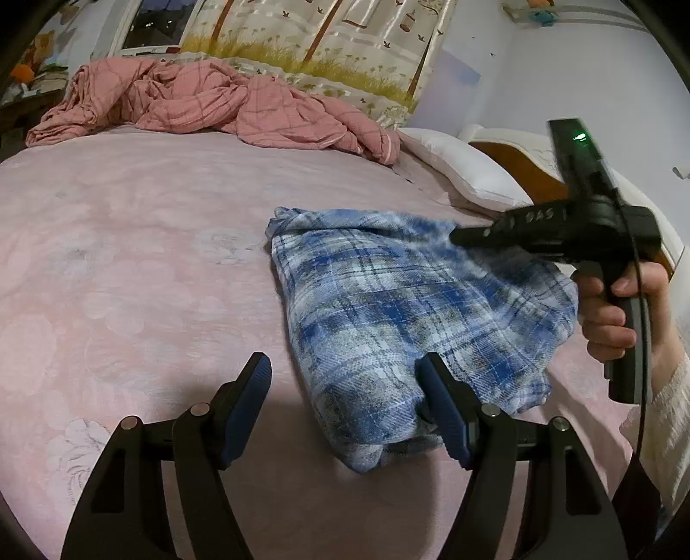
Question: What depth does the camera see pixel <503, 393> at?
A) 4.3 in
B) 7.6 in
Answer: A) 4.3 in

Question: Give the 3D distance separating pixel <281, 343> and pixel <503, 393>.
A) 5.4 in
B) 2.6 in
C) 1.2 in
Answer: A) 5.4 in

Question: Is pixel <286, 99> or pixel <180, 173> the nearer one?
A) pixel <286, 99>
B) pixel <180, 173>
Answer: B) pixel <180, 173>

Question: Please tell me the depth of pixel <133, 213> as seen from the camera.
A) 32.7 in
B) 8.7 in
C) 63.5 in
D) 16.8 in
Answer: B) 8.7 in

